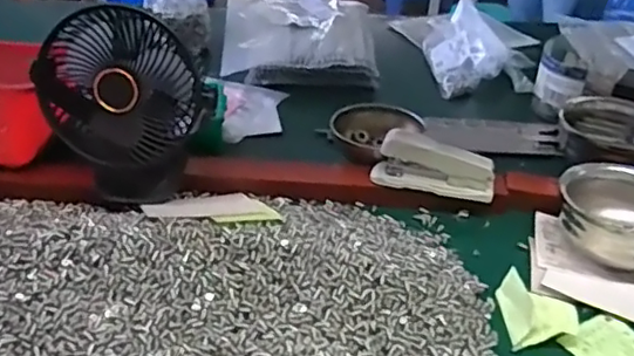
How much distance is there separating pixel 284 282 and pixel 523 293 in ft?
0.671

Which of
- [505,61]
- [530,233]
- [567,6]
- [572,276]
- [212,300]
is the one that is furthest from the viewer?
[567,6]

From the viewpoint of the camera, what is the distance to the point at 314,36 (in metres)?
1.018

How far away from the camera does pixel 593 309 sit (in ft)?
1.954

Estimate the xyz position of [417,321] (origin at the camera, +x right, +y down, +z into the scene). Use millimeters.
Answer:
(83, 118, 556)

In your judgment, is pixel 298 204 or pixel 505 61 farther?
pixel 505 61

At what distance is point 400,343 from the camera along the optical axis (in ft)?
1.787

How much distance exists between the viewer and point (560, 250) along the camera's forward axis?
2.186 ft

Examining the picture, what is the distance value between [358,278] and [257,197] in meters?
0.181

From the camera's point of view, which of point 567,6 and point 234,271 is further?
point 567,6

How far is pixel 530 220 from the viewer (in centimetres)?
70.5

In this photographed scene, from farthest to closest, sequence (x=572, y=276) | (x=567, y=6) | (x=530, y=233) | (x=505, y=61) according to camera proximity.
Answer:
(x=567, y=6), (x=505, y=61), (x=530, y=233), (x=572, y=276)

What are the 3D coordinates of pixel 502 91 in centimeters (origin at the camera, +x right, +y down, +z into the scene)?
(28.0, -13.0, 102.2)

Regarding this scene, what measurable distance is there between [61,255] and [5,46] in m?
0.463

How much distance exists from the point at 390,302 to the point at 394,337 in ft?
0.104

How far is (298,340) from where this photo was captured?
0.526m

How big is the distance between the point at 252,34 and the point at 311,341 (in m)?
0.599

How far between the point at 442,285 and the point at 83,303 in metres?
0.303

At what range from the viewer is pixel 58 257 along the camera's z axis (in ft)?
1.853

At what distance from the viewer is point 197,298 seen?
0.563 m

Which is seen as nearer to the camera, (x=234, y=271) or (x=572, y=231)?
(x=234, y=271)

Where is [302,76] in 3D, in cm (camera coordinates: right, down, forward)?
(-2.0, -14.4, 95.4)

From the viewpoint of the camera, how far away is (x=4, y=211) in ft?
2.199
